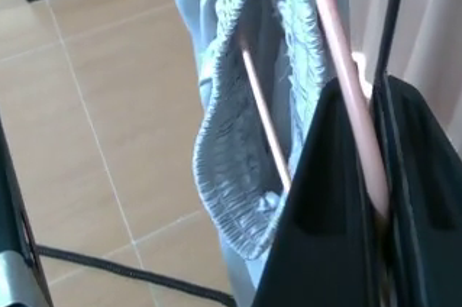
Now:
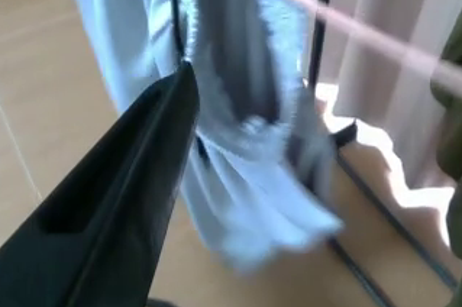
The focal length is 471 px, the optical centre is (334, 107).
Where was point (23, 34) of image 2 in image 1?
[105, 30]
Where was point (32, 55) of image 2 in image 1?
[112, 51]
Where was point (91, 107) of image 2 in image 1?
[169, 99]
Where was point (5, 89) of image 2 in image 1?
[87, 81]
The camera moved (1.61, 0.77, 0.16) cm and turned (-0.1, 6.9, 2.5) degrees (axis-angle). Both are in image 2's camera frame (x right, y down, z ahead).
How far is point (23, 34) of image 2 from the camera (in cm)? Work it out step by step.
In image 1: (105, 30)
Lens distortion: small
Corrected for the turn = (105, 30) rotated by (0.1, -6.9, -2.5) degrees = (27, 36)
Shift in x = 27 - 23 = 4 px, too small to triangulate
Depth ≈ 151.8 cm
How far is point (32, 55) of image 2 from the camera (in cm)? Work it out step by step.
In image 1: (112, 51)
Lens distortion: small
Corrected for the turn = (112, 51) rotated by (0.1, -6.9, -2.5) degrees = (36, 58)
Shift in x = 36 - 32 = 4 px, too small to triangulate
Depth ≈ 145.9 cm
